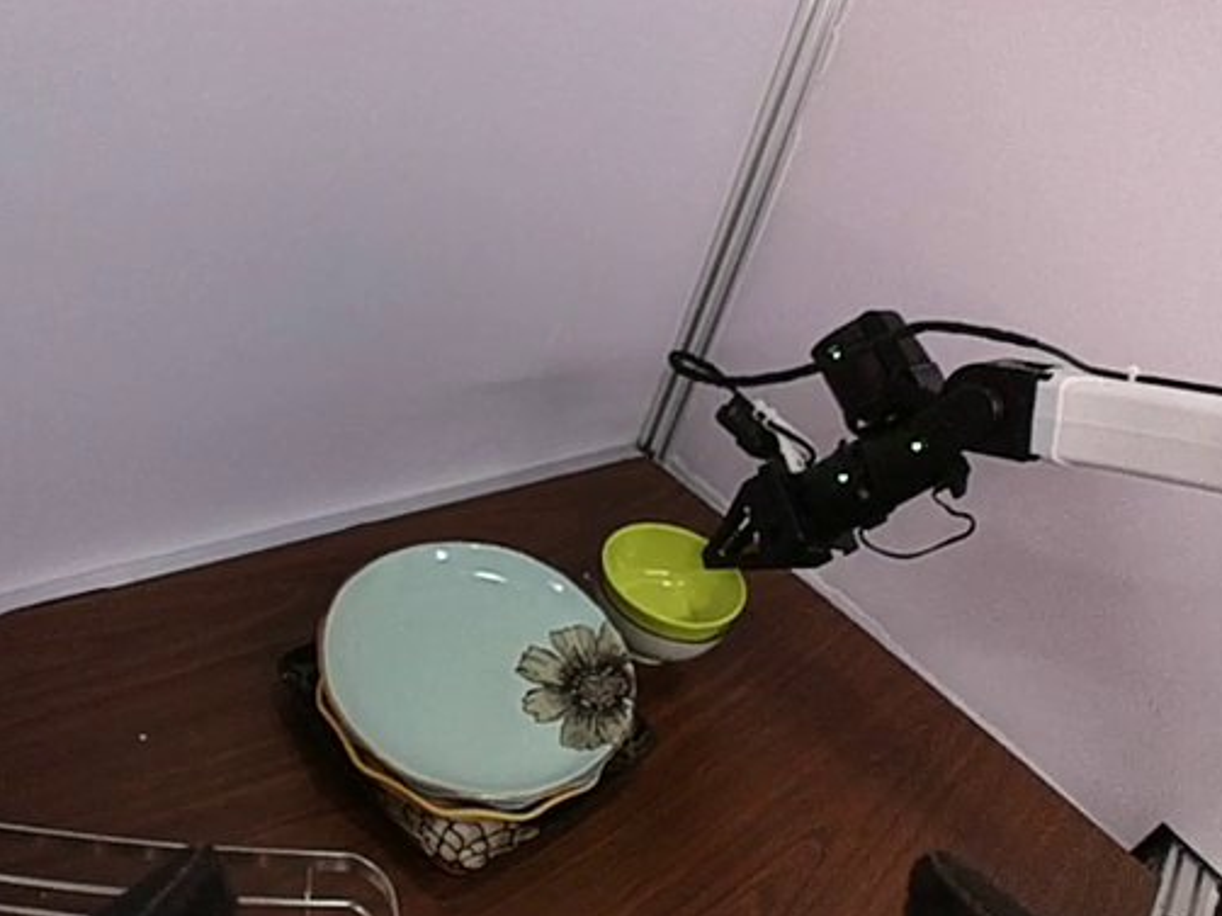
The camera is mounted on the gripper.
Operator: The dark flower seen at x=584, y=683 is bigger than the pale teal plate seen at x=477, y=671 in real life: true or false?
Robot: false
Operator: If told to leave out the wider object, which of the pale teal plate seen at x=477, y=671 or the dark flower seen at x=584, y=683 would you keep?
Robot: the dark flower
